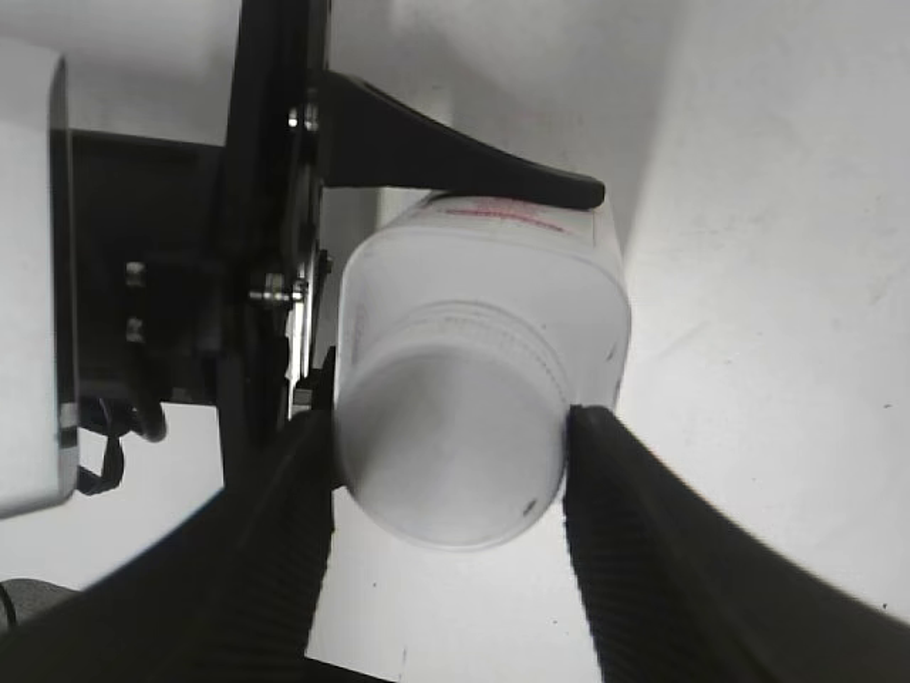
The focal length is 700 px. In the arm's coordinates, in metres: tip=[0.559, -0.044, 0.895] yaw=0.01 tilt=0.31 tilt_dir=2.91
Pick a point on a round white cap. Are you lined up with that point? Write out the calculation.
Round white cap: pixel (448, 441)
Spot straight below the gripper: (451, 462)
Gap right in the image ≈ 0.001 m
Gap up in the image ≈ 0.006 m
Image right, in the arm's axes = (cos(yaw), sin(yaw)) = (cos(0.01), sin(0.01)) = (1.000, 0.010)
Image up, in the arm's axes = (-sin(yaw), cos(yaw)) = (-0.010, 1.000)
Move = gap right × image right + gap up × image up = 0.001 × (1.000, 0.010) + 0.006 × (-0.010, 1.000) = (0.001, 0.006) m
Target = tip + move = (0.559, -0.044) + (0.001, 0.006) = (0.560, -0.038) m
Distance to move = √(0.001² + 0.006²) = 0.006 m
Lined up (within 0.02 m)? 0.006 < 0.02, so yes
